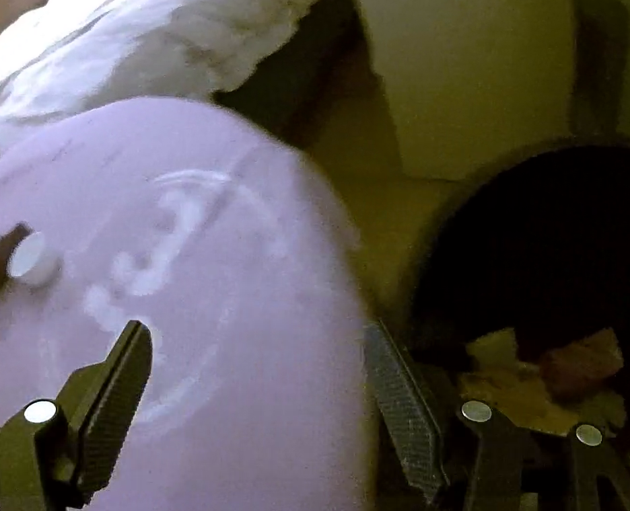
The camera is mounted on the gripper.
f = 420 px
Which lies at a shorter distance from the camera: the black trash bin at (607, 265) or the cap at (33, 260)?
the cap

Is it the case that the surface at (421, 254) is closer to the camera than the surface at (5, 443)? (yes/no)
no

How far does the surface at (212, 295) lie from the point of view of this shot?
approximately 0.181 metres

